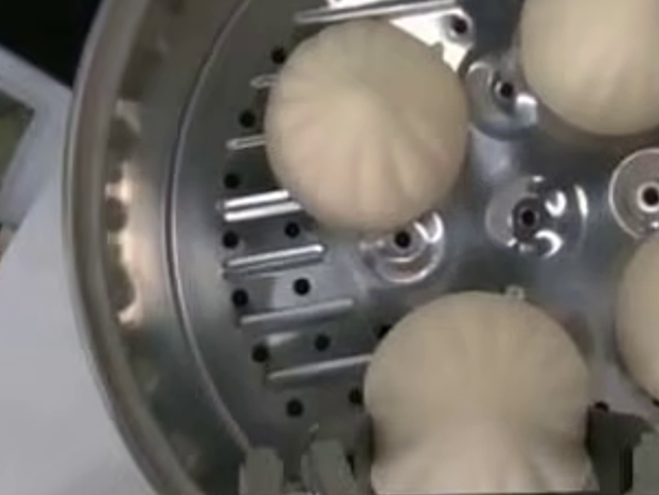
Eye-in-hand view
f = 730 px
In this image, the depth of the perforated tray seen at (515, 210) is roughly 0.281 meters.
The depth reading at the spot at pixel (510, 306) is 0.231 meters.
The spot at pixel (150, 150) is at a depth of 0.276 meters.
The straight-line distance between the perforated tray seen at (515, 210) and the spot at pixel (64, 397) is 0.308 meters.
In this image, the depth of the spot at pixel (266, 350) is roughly 0.294 meters.
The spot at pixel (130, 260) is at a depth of 0.255 meters.
